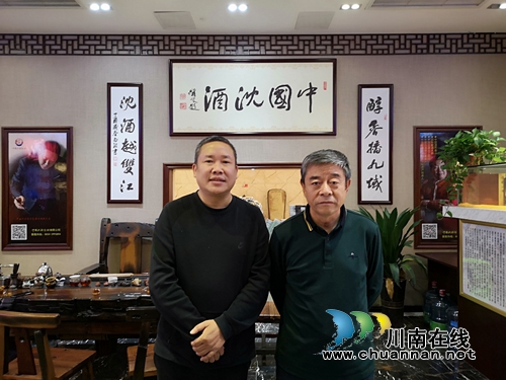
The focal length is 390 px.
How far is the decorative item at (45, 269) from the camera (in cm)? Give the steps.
Edge pixels: (35, 273), (52, 273)
Physical size ≈ 14.8 cm
Size in the image = 52 − 35 = 17 px
Depth = focal length × physical size ÷ size in the image = 390 × 14.8 ÷ 17 = 339.5 cm
